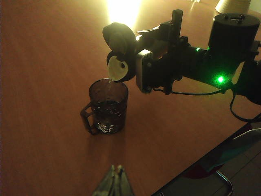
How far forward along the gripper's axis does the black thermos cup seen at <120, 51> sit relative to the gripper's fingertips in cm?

Approx. 24.3 cm.

